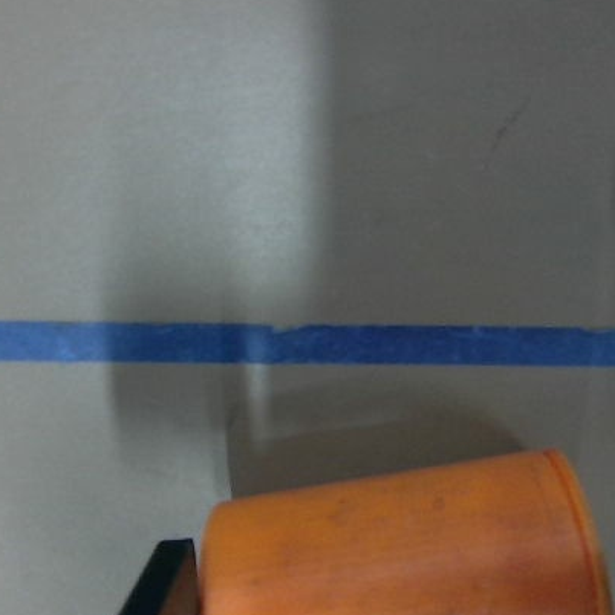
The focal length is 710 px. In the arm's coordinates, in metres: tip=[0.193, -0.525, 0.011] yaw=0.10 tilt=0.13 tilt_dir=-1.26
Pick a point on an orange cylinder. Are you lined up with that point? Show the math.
Orange cylinder: at (461, 562)
Where the gripper would land: (406, 552)
Error right in the image ~ 0.009 m
Error up in the image ~ 0.009 m
Image right, in the arm's axes = (cos(yaw), sin(yaw)) = (cos(0.10), sin(0.10)) = (0.995, 0.100)
Image up, in the arm's axes = (-sin(yaw), cos(yaw)) = (-0.100, 0.995)
Move = error right * image right + error up * image up = 0.009 * (0.995, 0.100) + 0.009 * (-0.100, 0.995) = (0.008, 0.010) m
New position = tip + move = (0.193, -0.525) + (0.008, 0.010) = (0.201, -0.515) m
Distance to move = sqrt(0.008**2 + 0.010**2) = 0.013 m
Lined up (within 0.02 m)? 0.013 < 0.02, so yes
